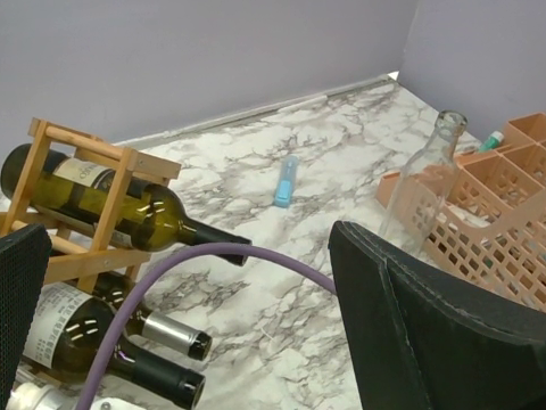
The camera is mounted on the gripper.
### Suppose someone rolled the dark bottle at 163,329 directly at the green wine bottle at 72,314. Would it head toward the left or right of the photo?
left

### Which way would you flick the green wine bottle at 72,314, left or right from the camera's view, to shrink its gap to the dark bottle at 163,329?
right

